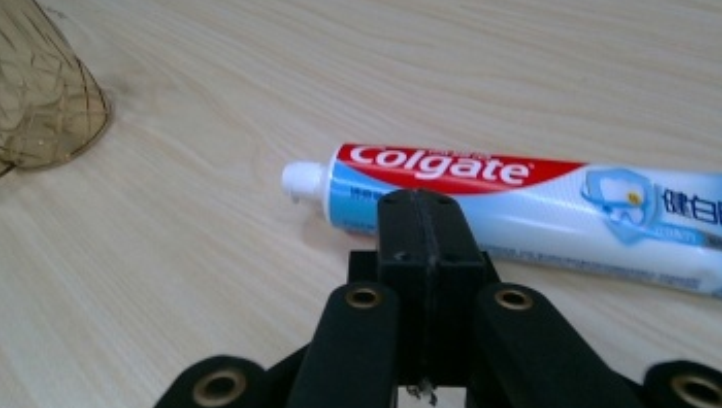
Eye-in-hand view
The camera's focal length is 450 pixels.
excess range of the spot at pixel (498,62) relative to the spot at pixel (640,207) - 10 cm
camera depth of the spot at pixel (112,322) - 20 cm
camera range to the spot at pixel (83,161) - 27 cm
